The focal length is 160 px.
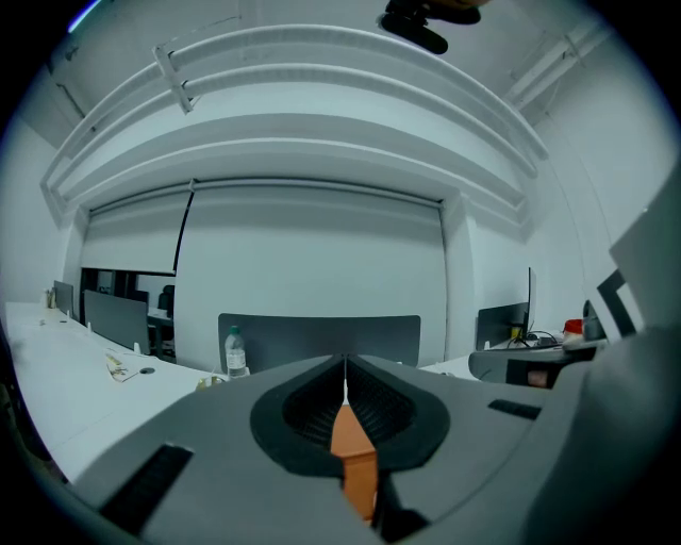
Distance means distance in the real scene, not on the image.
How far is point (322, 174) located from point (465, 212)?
953mm

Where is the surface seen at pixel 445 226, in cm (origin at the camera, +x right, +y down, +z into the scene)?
(76.7, -35.6, 104.5)

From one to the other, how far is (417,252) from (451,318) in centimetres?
50.8

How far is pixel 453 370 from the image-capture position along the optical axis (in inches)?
22.71

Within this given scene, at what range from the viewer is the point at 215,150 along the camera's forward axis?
25.74 inches

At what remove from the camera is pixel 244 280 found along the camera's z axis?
0.814 m

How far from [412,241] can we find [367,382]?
1068 mm

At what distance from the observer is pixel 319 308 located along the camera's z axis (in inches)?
33.72

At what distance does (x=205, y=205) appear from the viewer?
82.6cm

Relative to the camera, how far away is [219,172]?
788 millimetres

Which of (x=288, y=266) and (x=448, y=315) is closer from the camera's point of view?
(x=288, y=266)

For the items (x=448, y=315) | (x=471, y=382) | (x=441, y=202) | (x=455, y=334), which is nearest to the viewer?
(x=471, y=382)

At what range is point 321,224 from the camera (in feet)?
3.031

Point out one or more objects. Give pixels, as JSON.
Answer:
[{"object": "box", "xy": [354, 459]}]

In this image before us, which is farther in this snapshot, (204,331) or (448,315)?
(448,315)

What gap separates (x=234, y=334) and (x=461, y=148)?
1.693 m

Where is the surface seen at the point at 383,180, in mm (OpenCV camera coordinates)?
(270, -602, 928)

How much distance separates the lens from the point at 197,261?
0.782 meters
